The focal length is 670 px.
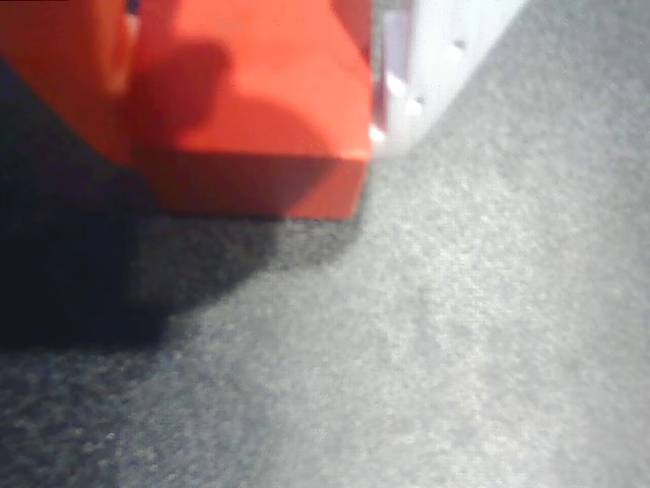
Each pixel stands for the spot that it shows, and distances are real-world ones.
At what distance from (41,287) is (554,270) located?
0.095 meters

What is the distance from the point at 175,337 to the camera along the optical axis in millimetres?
120

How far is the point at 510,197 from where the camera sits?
0.417 feet

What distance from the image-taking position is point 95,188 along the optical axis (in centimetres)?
12.2

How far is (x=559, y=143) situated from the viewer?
12.9 centimetres

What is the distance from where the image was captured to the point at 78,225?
12.1 centimetres

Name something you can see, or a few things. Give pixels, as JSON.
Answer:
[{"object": "red cube", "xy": [253, 112]}]

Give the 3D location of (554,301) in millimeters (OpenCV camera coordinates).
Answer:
(39, 11, 125)

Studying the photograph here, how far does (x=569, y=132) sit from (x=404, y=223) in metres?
0.037

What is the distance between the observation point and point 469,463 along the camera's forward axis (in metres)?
0.119

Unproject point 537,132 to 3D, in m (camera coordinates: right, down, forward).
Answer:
(0.037, -0.021, 0.129)

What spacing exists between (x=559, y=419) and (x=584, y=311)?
21 mm

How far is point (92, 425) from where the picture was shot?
11.4 centimetres

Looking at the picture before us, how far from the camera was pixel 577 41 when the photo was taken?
13.4 cm

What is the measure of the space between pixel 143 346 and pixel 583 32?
10.8cm
